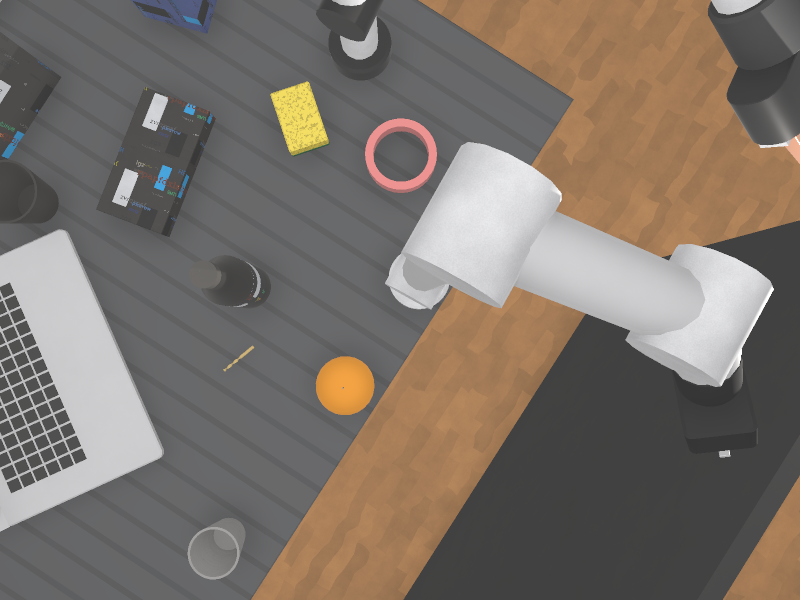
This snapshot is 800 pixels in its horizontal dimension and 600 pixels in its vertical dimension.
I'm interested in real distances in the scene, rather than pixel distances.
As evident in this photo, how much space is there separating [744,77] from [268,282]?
0.62m

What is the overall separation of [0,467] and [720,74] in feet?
5.84

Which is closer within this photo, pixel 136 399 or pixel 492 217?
pixel 492 217

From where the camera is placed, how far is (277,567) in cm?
175.3

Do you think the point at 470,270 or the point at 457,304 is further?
the point at 457,304

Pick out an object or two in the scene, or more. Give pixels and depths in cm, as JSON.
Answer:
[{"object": "bottle", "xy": [231, 281], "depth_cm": 81.0}, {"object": "box", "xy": [156, 162], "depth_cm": 95.4}]

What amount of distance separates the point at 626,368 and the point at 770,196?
85.5 cm

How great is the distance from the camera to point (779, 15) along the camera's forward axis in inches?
21.71

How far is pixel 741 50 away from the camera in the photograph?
0.58m

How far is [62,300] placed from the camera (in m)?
0.97

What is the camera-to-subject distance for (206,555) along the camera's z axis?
0.93m

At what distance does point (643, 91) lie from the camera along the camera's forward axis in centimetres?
179.8

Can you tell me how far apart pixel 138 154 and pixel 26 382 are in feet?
1.13

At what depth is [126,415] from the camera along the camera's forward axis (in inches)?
38.01

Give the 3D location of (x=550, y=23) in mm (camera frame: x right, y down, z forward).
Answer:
(382, -702, 1805)

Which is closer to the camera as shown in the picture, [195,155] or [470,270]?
[470,270]

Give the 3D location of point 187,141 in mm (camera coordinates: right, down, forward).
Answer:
(-286, -213, 955)

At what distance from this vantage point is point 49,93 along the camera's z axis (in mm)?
991
